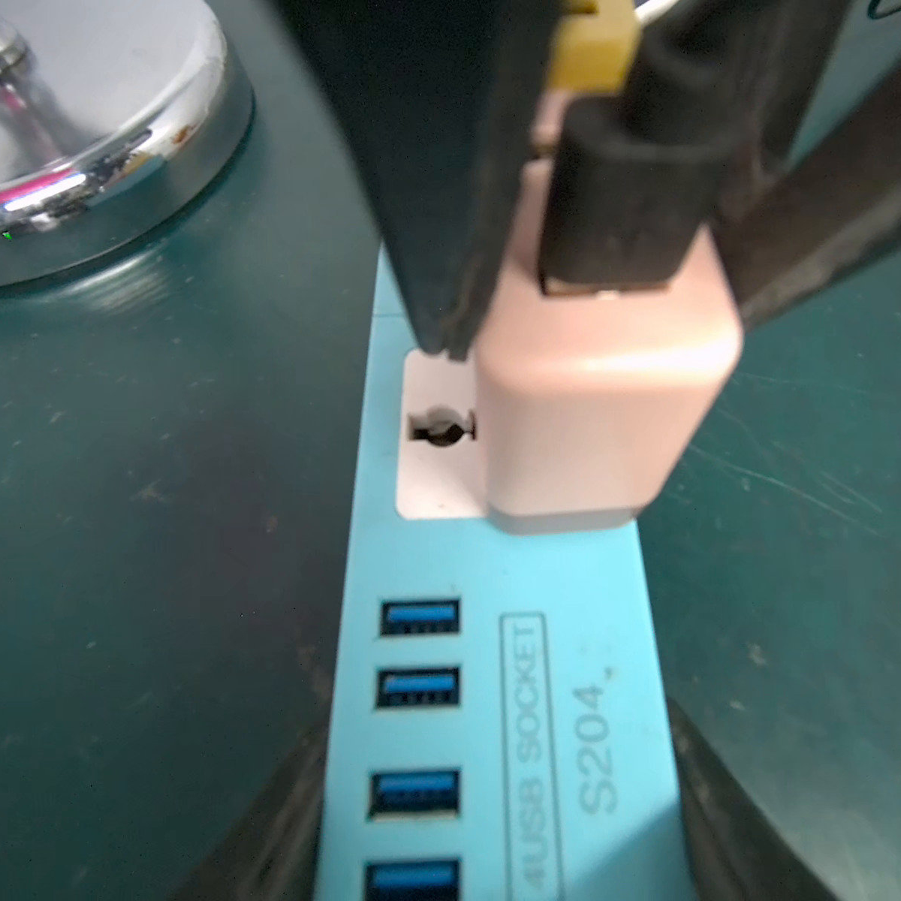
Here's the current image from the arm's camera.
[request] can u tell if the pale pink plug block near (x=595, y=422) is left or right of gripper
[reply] Right
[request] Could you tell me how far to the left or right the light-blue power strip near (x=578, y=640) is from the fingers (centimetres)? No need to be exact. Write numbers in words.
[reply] One centimetre right
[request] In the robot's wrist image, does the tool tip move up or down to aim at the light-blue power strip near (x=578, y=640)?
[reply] Up
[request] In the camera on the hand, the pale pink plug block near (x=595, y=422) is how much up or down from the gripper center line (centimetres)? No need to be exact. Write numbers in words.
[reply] Six centimetres up
